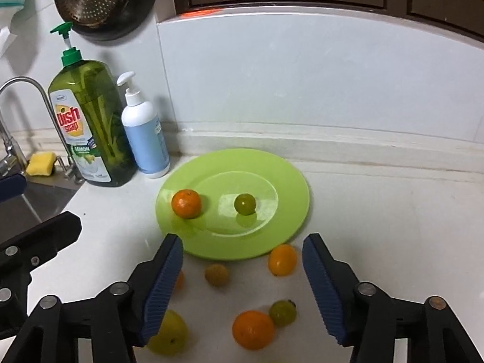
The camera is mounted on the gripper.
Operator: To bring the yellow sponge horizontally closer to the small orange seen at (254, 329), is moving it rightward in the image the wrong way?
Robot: no
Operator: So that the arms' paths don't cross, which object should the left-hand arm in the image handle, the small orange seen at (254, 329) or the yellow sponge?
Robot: the yellow sponge
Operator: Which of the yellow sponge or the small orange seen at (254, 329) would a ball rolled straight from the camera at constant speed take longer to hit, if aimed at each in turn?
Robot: the yellow sponge
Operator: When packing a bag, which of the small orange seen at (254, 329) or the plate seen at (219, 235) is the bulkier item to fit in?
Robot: the plate
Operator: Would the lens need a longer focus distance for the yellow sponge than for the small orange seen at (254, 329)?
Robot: yes
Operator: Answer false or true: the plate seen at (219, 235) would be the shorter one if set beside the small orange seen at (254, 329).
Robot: false
